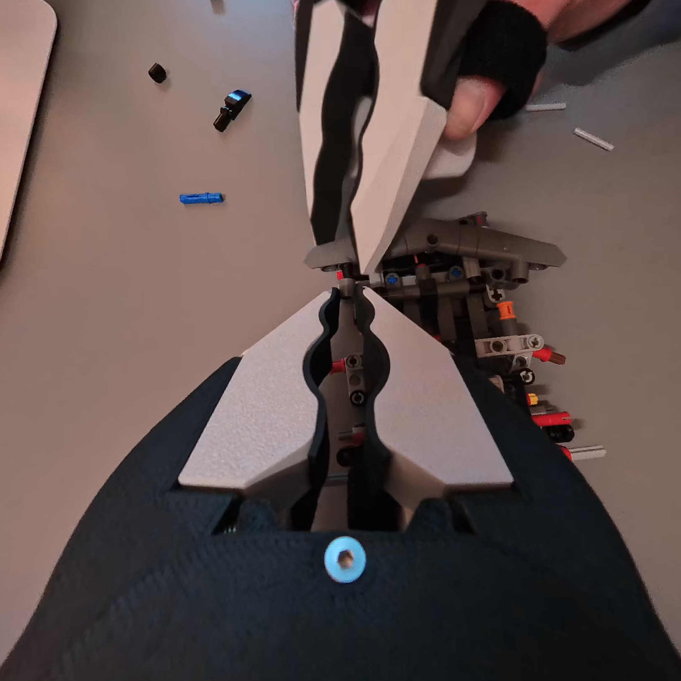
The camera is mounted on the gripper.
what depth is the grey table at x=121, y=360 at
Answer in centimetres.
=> Roughly 18.3 centimeters
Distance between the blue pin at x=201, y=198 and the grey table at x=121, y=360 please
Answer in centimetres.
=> Roughly 10.0 centimeters
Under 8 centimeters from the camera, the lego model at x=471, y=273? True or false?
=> False
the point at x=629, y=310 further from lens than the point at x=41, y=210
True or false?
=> False
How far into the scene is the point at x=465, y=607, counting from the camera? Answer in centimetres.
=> Roughly 4.6 centimeters
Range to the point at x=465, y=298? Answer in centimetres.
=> Roughly 15.5 centimeters
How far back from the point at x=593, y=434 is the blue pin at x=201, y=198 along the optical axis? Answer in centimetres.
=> Roughly 3.0 centimeters
